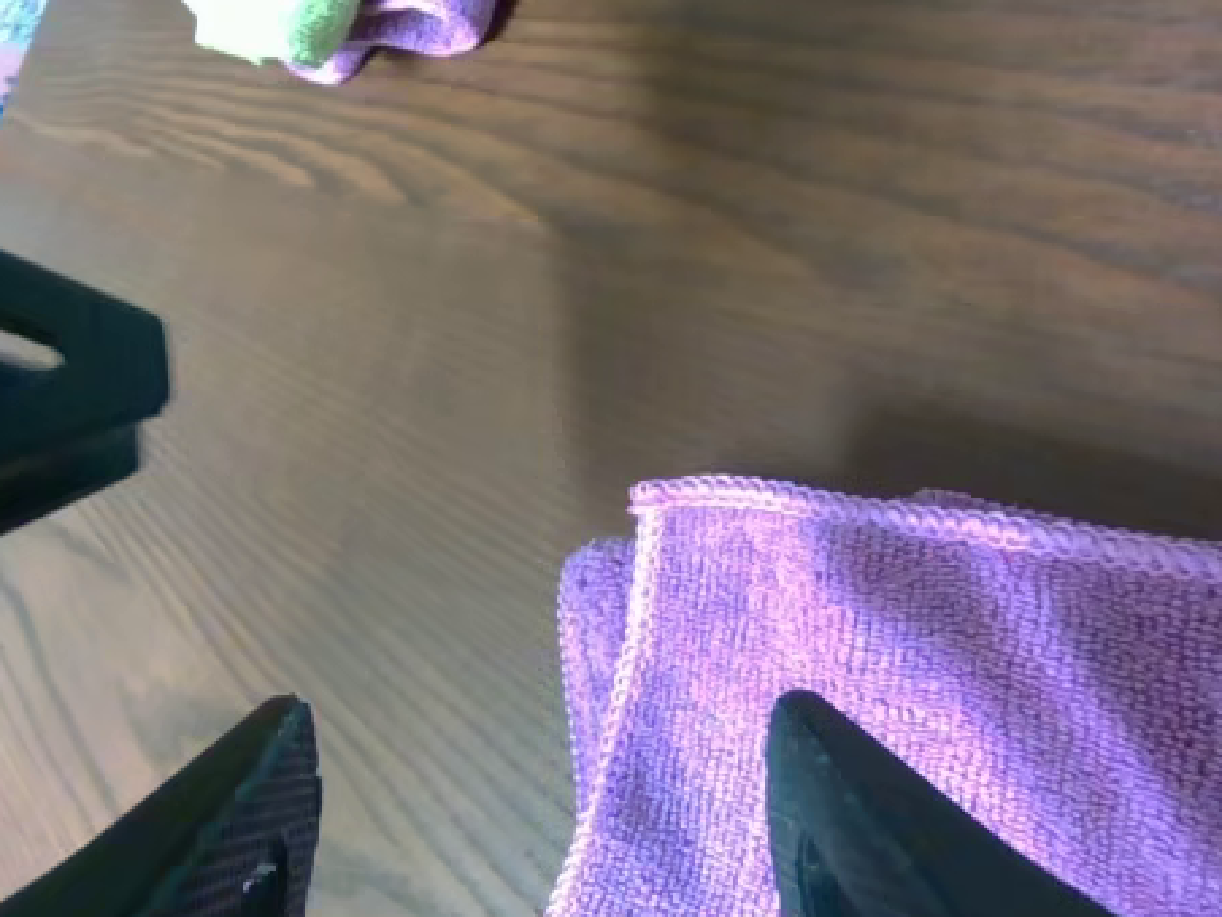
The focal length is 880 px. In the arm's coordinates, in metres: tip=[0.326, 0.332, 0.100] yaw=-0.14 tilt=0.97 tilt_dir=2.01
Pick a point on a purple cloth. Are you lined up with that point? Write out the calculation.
Purple cloth: at (1128, 685)
Spot straight below the gripper: (867, 754)
Offset right in the image ≈ 0.049 m
Offset up in the image ≈ 0.010 m
Image right, in the arm's axes = (cos(yaw), sin(yaw)) = (cos(-0.14), sin(-0.14)) = (0.990, -0.140)
Image up, in the arm's axes = (-sin(yaw), cos(yaw)) = (0.140, 0.990)
Move = offset right * image right + offset up * image up = 0.049 * (0.990, -0.140) + 0.010 * (0.140, 0.990) = (0.050, 0.003) m
Goal = tip + move = (0.326, 0.332) + (0.050, 0.003) = (0.376, 0.335) m
Length of the move = sqrt(0.050^2 + 0.003^2) = 0.050 m
Lined up (within 0.02 m)? 0.050 >= 0.02, so no
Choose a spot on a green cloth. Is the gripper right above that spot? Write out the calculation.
Green cloth: at (271, 1)
Spot straight below the gripper: (867, 754)
Offset right in the image ≈ -0.157 m
Offset up in the image ≈ 0.246 m
Image right, in the arm's axes = (cos(yaw), sin(yaw)) = (cos(-0.14), sin(-0.14)) = (0.990, -0.140)
Image up, in the arm's axes = (-sin(yaw), cos(yaw)) = (0.140, 0.990)
Move = offset right * image right + offset up * image up = -0.157 * (0.990, -0.140) + 0.246 * (0.140, 0.990) = (-0.121, 0.266) m
Goal = tip + move = (0.326, 0.332) + (-0.121, 0.266) = (0.205, 0.598) m
Length of the move = sqrt((-0.121)^2 + 0.266^2) = 0.292 m
Lined up (within 0.02 m)? 0.292 >= 0.02, so no
